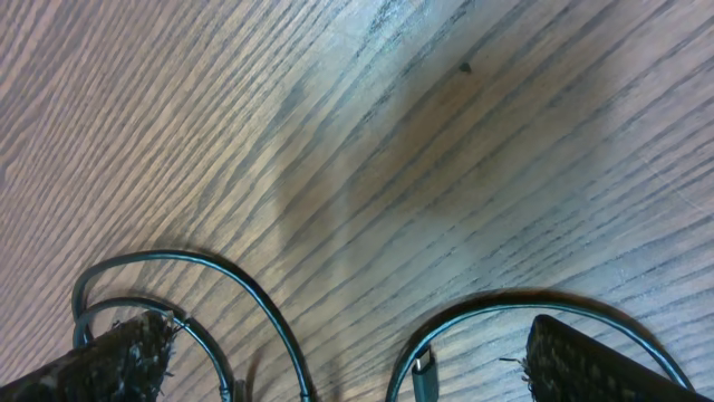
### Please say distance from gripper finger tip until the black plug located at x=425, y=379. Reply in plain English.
Distance from the claw tips to the black plug located at x=425, y=379 is estimated at 9 centimeters.

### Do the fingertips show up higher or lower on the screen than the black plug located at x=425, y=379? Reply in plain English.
In the 2D image, the fingertips appear higher than the black plug located at x=425, y=379.

